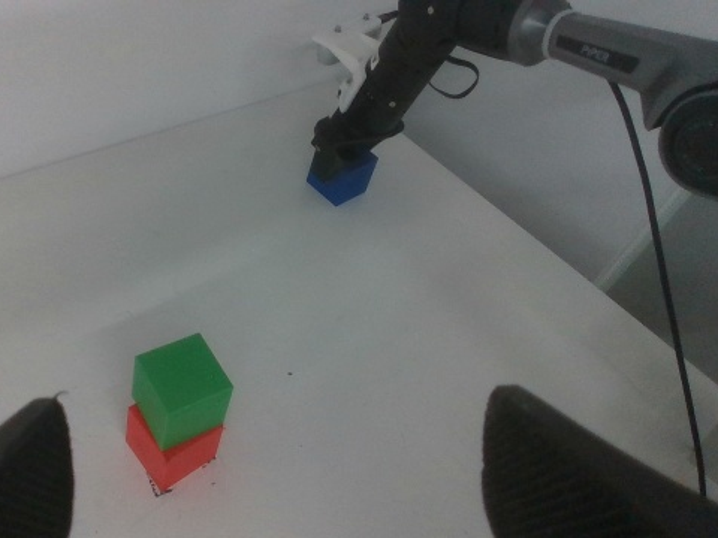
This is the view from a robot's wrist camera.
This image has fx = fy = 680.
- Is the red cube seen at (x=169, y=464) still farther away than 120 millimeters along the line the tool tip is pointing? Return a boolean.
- true
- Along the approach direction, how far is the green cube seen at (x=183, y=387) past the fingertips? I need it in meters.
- Close to 0.271 meters.
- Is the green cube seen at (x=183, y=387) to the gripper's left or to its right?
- Left, that's it.
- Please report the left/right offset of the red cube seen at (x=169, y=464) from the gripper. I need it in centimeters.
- 6.2 centimeters to the left to line up with the red cube seen at (x=169, y=464).
